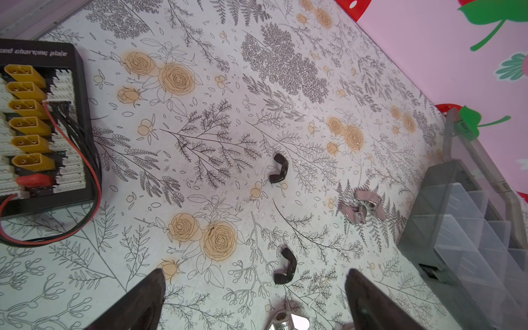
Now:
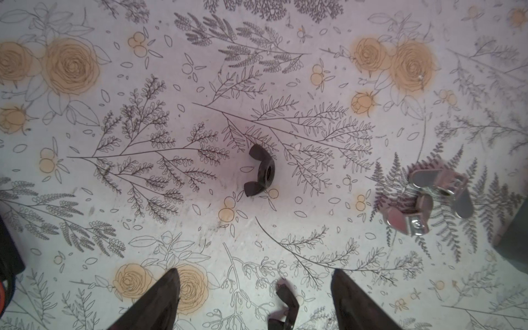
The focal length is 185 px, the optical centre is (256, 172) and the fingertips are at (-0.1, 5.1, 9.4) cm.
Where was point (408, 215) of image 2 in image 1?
[356, 212]
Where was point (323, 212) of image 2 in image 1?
[311, 204]
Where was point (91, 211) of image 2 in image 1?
[166, 169]
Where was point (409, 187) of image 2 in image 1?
[354, 200]
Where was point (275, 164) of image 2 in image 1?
[287, 169]
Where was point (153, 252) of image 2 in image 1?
[203, 208]
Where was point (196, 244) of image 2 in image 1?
[233, 208]
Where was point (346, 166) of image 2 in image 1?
[324, 180]
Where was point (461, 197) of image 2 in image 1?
[379, 209]
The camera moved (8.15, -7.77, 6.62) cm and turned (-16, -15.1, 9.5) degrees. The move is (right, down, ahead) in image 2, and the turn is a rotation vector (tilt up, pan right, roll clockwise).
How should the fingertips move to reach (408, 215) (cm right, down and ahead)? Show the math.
Same point in image 1: (356, 212)
Lens distortion: small
With the camera's turn undone = (356, 212) rotated by (16, 15.1, -9.5) degrees = (432, 137)
Parallax in y = 137 - 215 = -78 px
Pixels from centre = 137 - 172 = -35 px
Depth = (focal length × move down - pixels from centre × move ahead) / parallax = (185 × (-7.77) - (-35) × 6.62) / (-78) = (-1437.45 - (-231.7)) / (-78) = -1205.75 / (-78) = 15.5 cm
Right of the camera ≈ 12.8 cm
Down from the camera ≈ 3.3 cm
From the fingertips = (right, down, depth) - fingertips = (12.8, 3.3, 15.5) - (-0.1, 5.1, 9.4) = (12.9, -1.8, 6.1) cm
Would closing now pinch that exact spot? no
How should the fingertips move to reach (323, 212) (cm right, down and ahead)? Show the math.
Same point in image 1: (311, 204)
Lens distortion: small
With the camera's turn undone = (311, 204) rotated by (16, 15.1, -9.5) degrees = (371, 137)
Parallax in y = 137 - 212 = -75 px
Pixels from centre = 137 - 172 = -35 px
Depth = (focal length × move down - pixels from centre × move ahead) / parallax = (185 × (-7.77) - (-35) × 6.62) / (-75) = (-1437.45 - (-231.7)) / (-75) = -1205.75 / (-75) = 16.1 cm
Right of the camera ≈ 5.8 cm
Down from the camera ≈ 3.2 cm
From the fingertips = (right, down, depth) - fingertips = (5.8, 3.2, 16.1) - (-0.1, 5.1, 9.4) = (5.9, -1.9, 6.7) cm
Would closing now pinch that exact spot? no
